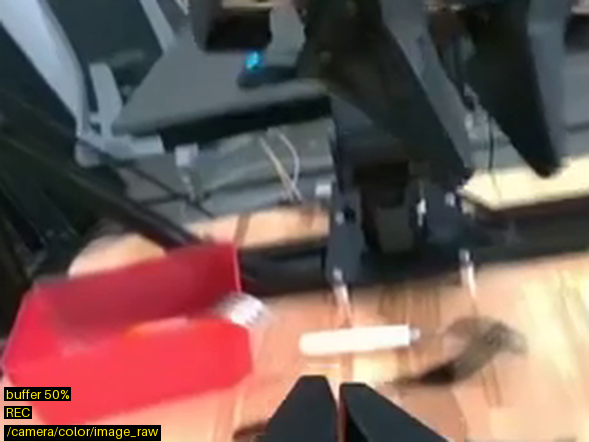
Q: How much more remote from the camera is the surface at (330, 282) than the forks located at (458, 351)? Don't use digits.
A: Four inches.
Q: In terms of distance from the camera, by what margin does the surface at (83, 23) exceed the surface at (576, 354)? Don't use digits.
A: Sixty-six inches.
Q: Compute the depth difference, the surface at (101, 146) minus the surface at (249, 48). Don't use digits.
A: Seventy-eight inches.
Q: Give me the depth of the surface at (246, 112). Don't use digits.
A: Forty inches.
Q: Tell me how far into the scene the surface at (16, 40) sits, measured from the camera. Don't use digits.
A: One hundred twenty-five inches.
